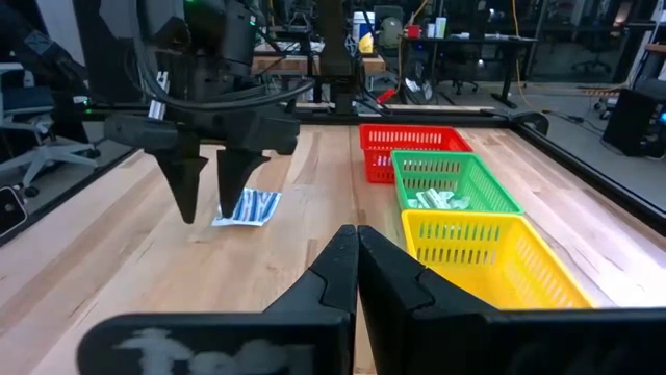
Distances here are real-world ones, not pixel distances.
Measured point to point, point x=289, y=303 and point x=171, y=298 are 274 mm apart.
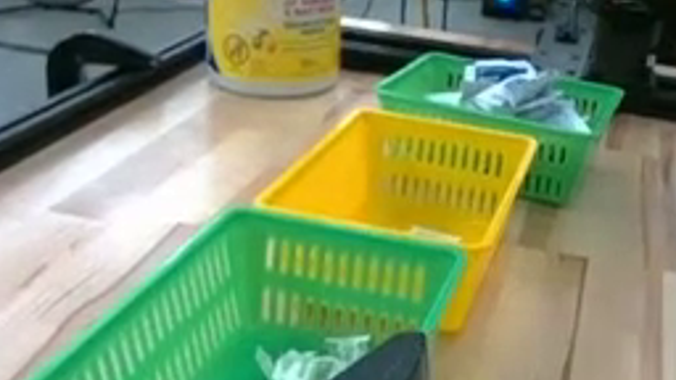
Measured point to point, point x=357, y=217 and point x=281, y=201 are 112 mm apart.
